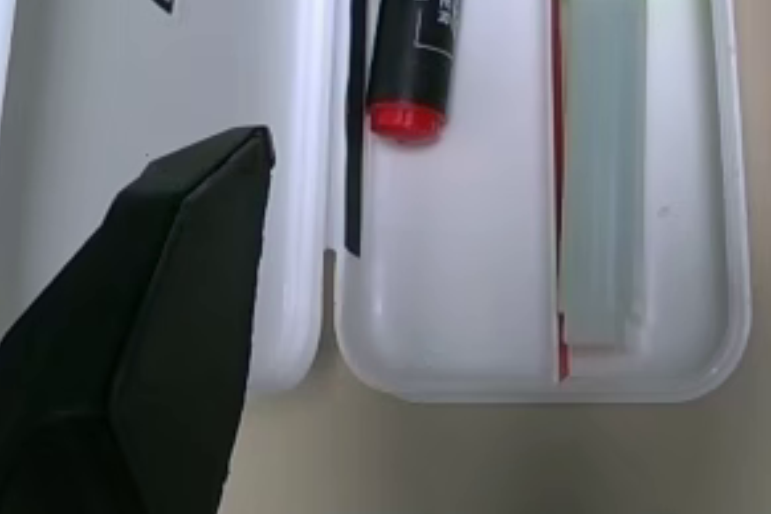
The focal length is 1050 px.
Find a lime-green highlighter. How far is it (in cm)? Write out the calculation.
Position in the image: (600, 64)
Opposite edges: (563, 91), (645, 91)
Apparent size = 645 − 563 = 82 px
True size ≈ 1.7 cm
Depth = focal length × true size / apparent size = 1050 × 1.7 / 82 = 21.8 cm
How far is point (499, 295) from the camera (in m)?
0.221
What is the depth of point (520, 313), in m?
0.219
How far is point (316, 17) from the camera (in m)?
0.238
